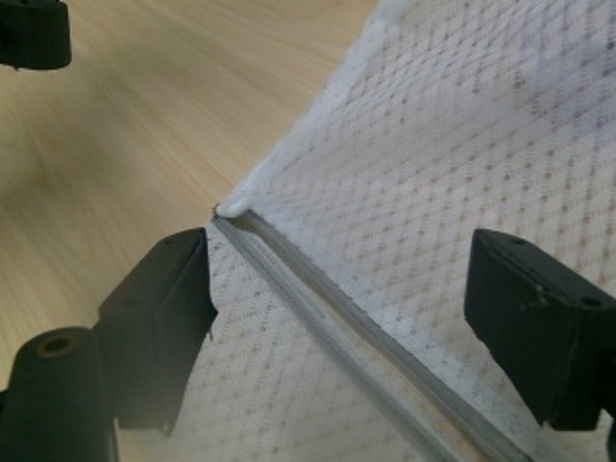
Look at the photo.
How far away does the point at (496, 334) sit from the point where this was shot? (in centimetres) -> 8.9
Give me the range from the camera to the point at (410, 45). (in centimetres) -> 17.2
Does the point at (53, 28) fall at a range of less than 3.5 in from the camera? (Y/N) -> N
